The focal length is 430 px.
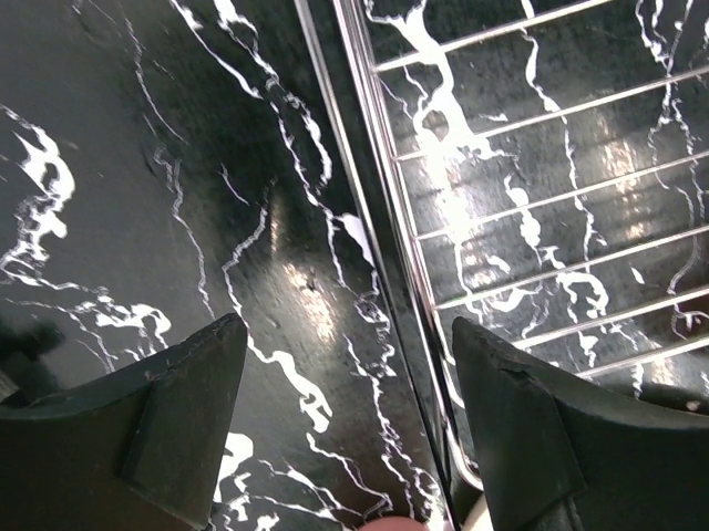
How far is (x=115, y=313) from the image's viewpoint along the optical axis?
7.48 inches

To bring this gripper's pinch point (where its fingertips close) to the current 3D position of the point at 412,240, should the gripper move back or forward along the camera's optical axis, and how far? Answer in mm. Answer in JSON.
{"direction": "forward", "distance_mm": 39}

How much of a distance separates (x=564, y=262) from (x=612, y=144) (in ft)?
0.177

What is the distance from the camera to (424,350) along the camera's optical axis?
209 millimetres

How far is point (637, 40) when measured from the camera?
0.164 meters

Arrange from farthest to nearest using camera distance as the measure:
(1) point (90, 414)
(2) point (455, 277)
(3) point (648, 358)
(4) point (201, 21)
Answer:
1. (3) point (648, 358)
2. (2) point (455, 277)
3. (4) point (201, 21)
4. (1) point (90, 414)

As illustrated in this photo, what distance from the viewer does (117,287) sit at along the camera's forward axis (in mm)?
185

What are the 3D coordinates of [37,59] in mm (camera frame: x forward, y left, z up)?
(152, 113, 75)

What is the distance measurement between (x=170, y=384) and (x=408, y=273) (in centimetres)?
12.5

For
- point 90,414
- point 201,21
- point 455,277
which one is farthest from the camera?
point 455,277

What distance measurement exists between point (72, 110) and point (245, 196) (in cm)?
6.9

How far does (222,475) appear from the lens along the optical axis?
0.229m

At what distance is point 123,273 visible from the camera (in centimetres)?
18.3

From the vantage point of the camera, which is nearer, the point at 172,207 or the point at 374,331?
the point at 172,207

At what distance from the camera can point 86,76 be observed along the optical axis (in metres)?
0.155

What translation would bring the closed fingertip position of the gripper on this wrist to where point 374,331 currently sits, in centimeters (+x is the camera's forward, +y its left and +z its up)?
(5.4, -1.1, -1.0)

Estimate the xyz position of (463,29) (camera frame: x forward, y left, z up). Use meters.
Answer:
(0.159, -0.040, 0.089)

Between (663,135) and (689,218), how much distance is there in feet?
0.140

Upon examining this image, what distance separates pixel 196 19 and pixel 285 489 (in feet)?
0.745

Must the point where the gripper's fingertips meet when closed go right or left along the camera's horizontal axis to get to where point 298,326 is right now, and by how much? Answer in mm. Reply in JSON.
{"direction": "left", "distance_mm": 25}

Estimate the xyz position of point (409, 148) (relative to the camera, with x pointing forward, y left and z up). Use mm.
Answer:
(173, -21, 49)

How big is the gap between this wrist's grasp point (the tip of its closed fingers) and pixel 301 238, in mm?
52

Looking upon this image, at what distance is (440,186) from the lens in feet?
0.590

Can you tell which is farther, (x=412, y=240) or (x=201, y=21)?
(x=412, y=240)

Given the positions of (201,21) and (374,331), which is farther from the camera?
(374,331)

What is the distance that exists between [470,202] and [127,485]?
6.13 inches

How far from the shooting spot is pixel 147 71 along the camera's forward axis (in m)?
0.156
